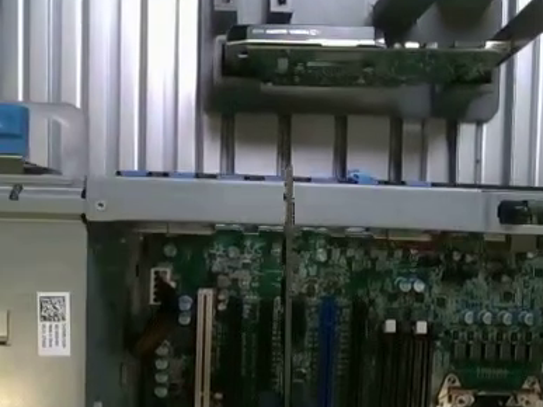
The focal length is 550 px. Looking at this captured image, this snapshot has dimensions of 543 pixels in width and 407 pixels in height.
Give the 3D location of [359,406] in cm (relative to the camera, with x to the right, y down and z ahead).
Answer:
(5.9, 13.6, 36.4)

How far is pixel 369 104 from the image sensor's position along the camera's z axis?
1.282 feet

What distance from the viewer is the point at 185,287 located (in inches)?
14.15

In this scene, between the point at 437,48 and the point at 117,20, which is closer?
the point at 437,48

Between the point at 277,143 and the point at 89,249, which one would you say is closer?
the point at 89,249

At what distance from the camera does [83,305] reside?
21.2 cm

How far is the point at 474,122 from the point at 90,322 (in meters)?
0.306

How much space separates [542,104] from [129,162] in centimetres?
29.5

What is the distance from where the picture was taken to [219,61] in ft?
1.140

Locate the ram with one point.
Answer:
[289,375]

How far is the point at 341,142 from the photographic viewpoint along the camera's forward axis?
15.59 inches

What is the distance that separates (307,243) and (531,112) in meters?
0.189

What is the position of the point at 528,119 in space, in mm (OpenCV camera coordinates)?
(182, -58, 410)

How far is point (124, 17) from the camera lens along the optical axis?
38.5 cm

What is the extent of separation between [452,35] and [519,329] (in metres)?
0.206

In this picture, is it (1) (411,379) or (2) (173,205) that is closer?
(2) (173,205)

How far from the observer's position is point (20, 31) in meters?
0.377

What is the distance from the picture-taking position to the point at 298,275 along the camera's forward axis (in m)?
0.367
